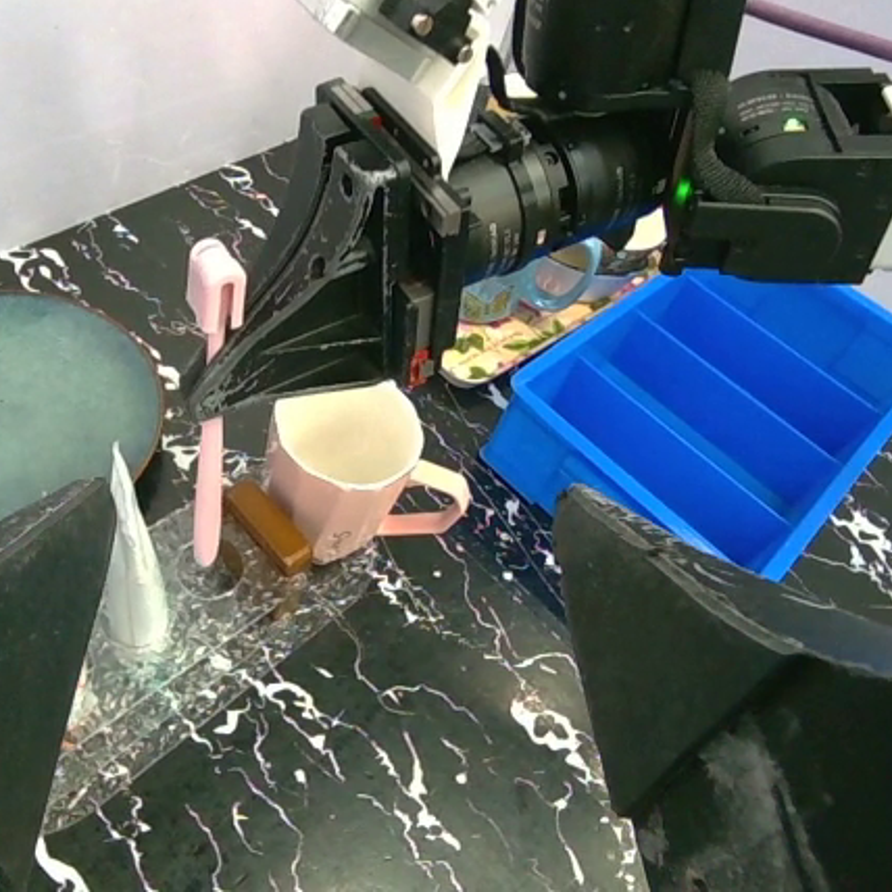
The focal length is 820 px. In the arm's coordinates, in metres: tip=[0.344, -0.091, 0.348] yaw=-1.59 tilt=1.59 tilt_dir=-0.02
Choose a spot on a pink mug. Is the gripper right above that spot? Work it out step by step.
Pink mug: pixel (347, 449)
Where the gripper would land: (223, 886)
Offset right in the image ≈ 0.041 m
Offset up in the image ≈ 0.187 m
Image right, in the arm's axes = (cos(yaw), sin(yaw)) = (cos(-1.59), sin(-1.59)) = (-0.019, -1.000)
Image up, in the arm's axes = (-sin(yaw), cos(yaw)) = (1.000, -0.019)
Move = offset right * image right + offset up * image up = 0.041 * (-0.019, -1.000) + 0.187 * (1.000, -0.019) = (0.186, -0.045) m
Target = tip + move = (0.344, -0.091) + (0.186, -0.045) = (0.530, -0.136) m
Distance to move = sqrt(0.186^2 + (-0.045)^2) = 0.191 m
Lined up (within 0.02 m)? 0.191 >= 0.02, so no
